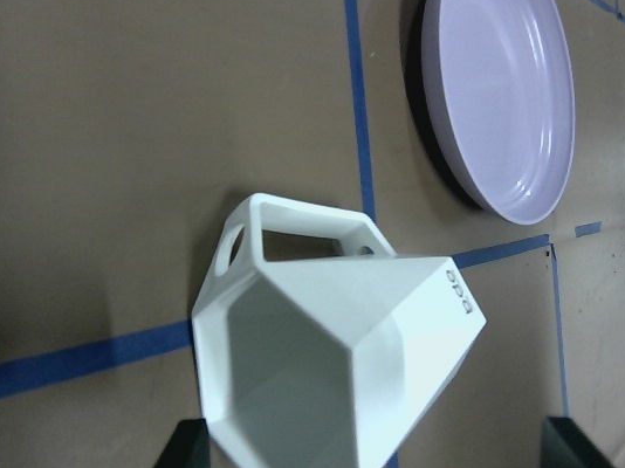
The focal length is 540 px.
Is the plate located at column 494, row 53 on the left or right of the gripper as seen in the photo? right
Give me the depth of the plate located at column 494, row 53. 0.387 m
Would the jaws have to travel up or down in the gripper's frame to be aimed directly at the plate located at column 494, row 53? up
